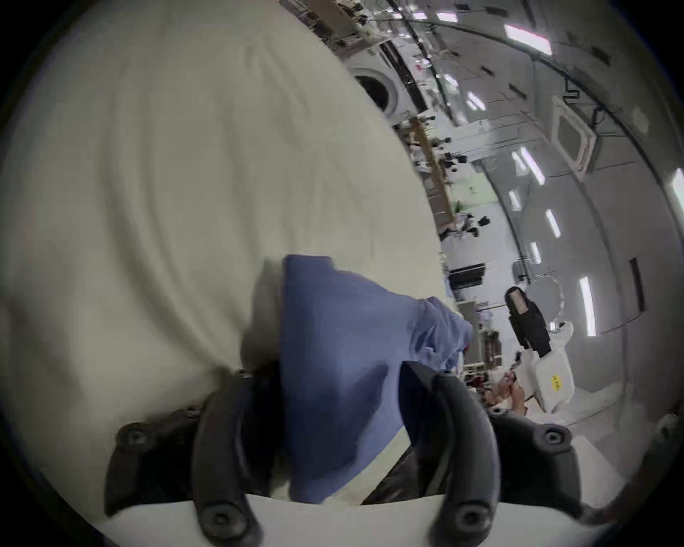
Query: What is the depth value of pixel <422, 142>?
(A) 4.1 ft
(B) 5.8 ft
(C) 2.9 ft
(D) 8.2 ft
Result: A
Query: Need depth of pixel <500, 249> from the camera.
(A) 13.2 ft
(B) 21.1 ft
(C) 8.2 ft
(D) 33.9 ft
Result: A
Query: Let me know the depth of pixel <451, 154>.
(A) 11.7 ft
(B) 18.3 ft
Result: A
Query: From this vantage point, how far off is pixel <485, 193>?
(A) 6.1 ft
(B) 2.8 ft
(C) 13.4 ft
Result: C
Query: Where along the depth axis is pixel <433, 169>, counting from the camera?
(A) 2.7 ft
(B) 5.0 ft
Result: B
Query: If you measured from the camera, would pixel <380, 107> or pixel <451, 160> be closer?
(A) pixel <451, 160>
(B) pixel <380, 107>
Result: B
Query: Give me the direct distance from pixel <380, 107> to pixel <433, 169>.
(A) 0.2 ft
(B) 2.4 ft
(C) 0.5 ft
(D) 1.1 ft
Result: B
